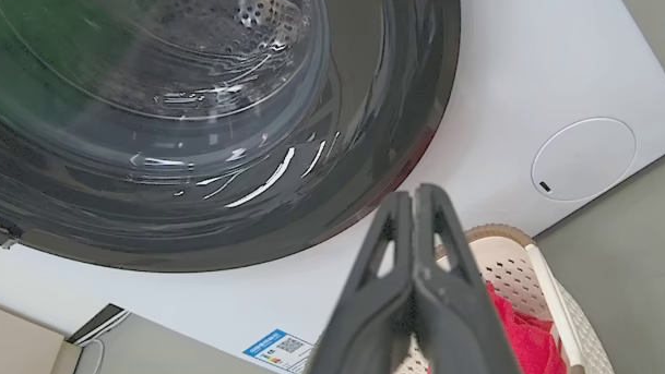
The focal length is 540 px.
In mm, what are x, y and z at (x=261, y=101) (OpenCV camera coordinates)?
(-61, -75, 474)

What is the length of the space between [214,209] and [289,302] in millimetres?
160

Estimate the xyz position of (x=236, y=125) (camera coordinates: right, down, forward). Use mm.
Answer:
(-85, -56, 491)

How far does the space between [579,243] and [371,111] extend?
312 millimetres

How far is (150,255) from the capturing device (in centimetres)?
53.8

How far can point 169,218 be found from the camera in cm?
52.7

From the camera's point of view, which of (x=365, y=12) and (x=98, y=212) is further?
(x=98, y=212)

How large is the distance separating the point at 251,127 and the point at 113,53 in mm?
129

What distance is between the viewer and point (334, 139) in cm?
45.5

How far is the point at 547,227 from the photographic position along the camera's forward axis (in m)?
0.600

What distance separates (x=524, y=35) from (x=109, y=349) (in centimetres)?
138.8

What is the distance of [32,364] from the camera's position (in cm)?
148.8

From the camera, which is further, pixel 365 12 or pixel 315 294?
pixel 315 294

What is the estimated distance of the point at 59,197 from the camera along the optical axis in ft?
1.743

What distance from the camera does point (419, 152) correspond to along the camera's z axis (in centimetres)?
47.5

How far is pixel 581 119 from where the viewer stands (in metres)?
0.494

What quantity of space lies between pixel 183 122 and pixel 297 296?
8.92 inches

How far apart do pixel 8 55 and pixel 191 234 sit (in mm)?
210

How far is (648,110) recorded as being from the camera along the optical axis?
49.0cm

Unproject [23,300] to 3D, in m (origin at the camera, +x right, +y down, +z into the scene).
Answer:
(-0.745, 0.273, 1.413)
